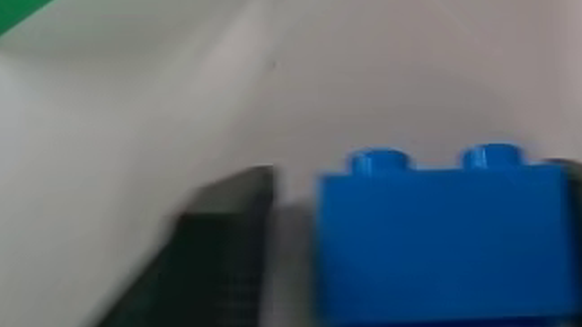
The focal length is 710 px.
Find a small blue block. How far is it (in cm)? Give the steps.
Location: (446, 250)
Endpoints: (317, 247), (573, 233)
Size in the image = √((573 − 317)² + (247 − 233)²) = 256 px
Actual size ≈ 3.1 cm
Depth = focal length × actual size ÷ size in the image = 710 × 3.1 ÷ 256 = 8.6 cm
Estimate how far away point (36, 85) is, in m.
0.117
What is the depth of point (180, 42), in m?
0.120
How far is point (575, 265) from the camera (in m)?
0.084
